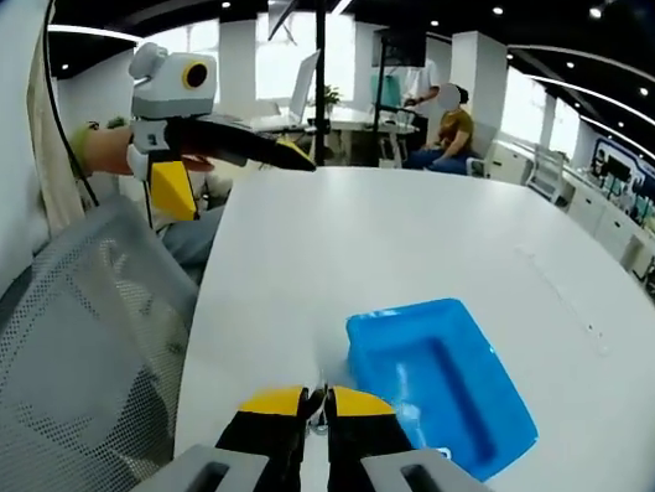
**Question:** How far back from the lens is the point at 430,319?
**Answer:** About 24.0 centimeters

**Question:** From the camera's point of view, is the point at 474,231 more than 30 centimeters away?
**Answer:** Yep

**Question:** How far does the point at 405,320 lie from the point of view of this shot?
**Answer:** About 23.0 centimeters

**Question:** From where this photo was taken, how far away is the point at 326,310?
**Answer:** About 29.0 centimeters

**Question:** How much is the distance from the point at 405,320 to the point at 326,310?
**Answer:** About 9.6 centimeters

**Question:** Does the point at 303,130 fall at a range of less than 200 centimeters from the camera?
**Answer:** Yep

